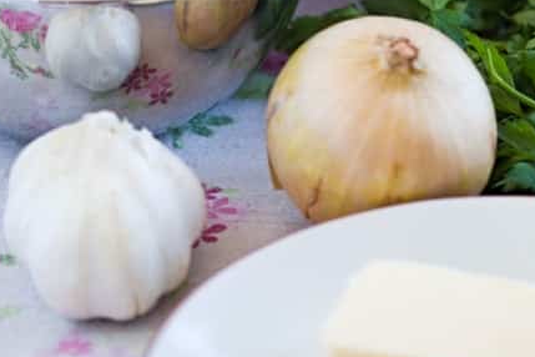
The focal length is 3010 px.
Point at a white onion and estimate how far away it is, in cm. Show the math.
Pixel: (377, 119)
Endpoints: (266, 134), (490, 105)
Size in the image = sqrt((490 - 266)**2 + (134 - 105)**2) = 226 px
Actual size ~ 6.5 cm
Distance = focal length * actual size / size in the image = 3010 * 6.5 / 226 = 86.6 cm
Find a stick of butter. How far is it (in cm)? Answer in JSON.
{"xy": [506, 355], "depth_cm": 78.0}
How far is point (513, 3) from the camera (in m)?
0.968
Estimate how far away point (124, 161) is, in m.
0.840
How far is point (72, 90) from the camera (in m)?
0.896
